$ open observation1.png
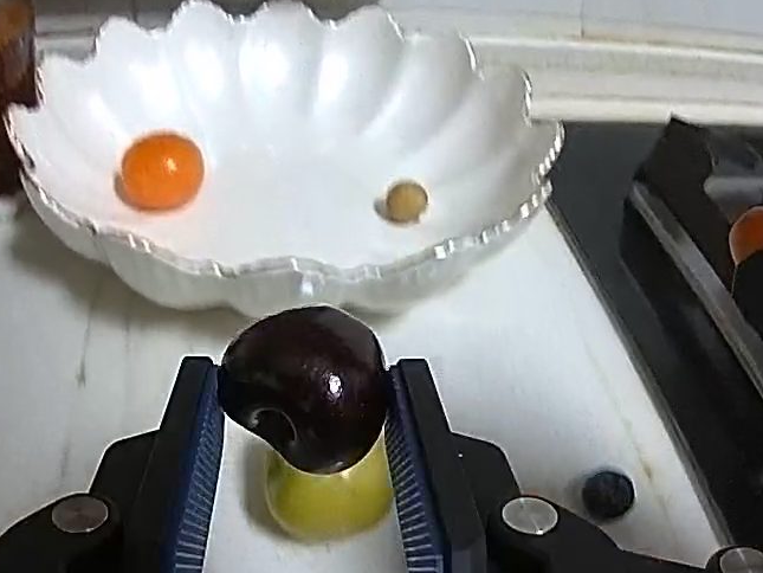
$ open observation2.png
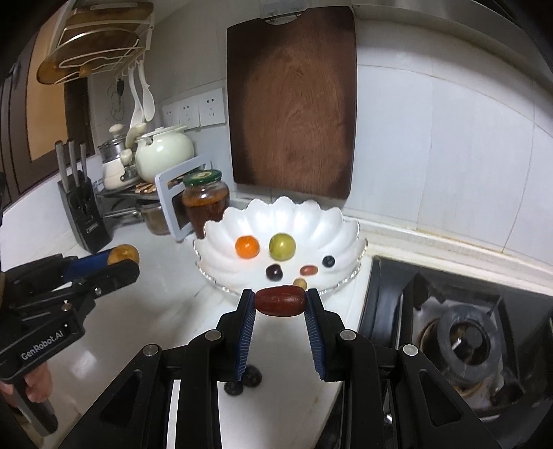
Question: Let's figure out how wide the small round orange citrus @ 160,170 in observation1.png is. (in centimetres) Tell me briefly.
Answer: Somewhere near 4.7 cm.

